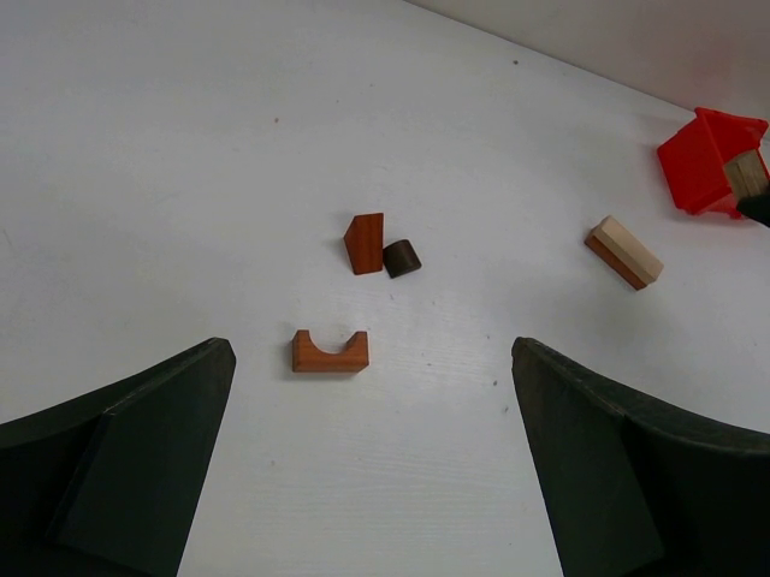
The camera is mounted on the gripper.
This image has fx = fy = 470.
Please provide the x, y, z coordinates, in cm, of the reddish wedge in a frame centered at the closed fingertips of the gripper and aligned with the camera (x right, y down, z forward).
(-1.6, -6.4, 28.2)
